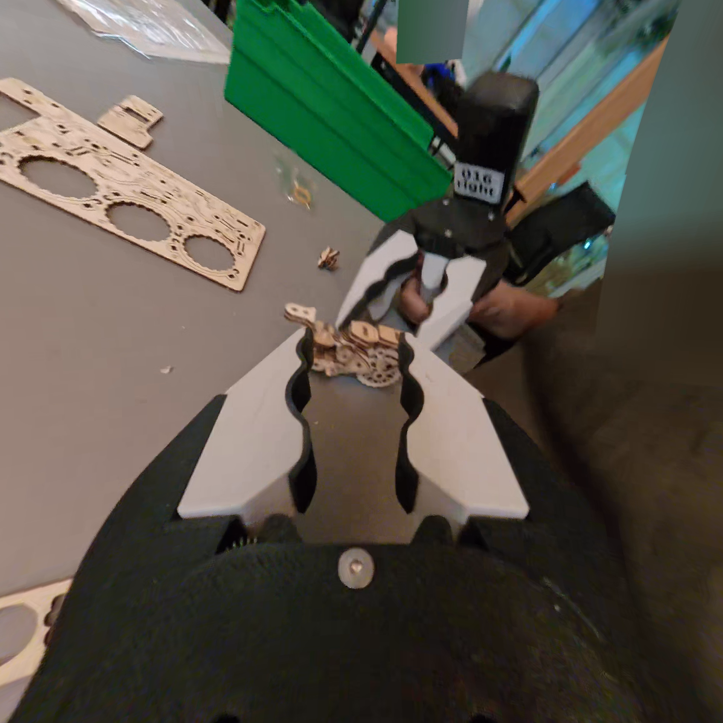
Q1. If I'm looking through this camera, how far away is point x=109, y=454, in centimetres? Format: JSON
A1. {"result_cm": 12.6}

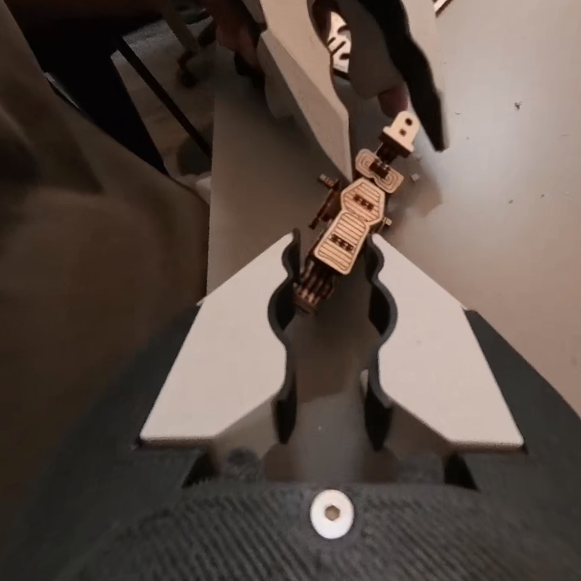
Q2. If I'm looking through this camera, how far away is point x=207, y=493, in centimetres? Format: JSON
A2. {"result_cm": 5.6}

